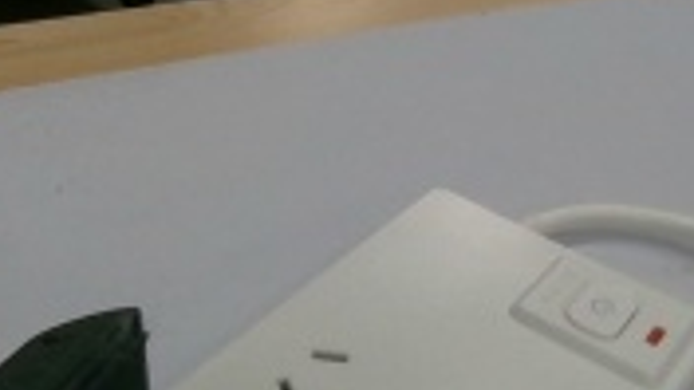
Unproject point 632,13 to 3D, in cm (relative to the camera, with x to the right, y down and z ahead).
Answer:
(12.9, -8.1, 39.0)

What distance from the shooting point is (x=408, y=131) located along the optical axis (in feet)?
1.001

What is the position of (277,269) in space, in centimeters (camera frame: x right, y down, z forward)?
(-1.9, 2.2, 24.5)

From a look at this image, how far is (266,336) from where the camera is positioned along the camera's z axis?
0.190 meters

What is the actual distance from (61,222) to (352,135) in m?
0.100

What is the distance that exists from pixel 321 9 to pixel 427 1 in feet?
0.172

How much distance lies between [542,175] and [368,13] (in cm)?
16.1

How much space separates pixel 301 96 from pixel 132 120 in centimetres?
6.0

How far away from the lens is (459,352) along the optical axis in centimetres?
18.7

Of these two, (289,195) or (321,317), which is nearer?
(321,317)

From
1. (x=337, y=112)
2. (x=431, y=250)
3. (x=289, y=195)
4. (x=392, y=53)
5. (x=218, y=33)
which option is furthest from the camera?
(x=218, y=33)

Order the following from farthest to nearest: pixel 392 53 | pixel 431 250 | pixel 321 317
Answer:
pixel 392 53 > pixel 431 250 > pixel 321 317

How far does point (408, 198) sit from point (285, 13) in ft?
0.564

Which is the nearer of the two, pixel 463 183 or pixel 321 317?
pixel 321 317

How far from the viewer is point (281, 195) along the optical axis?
0.274m

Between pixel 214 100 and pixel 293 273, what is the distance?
0.318 feet

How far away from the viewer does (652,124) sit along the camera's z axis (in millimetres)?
315

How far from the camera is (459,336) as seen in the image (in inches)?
7.53

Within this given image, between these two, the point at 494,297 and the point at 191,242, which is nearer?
the point at 494,297

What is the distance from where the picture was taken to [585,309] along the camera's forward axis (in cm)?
19.8

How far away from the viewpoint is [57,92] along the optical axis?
1.035ft

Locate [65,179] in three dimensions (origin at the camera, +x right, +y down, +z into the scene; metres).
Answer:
(-0.088, -0.004, 0.276)

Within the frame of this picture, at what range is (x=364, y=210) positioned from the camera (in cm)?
26.8
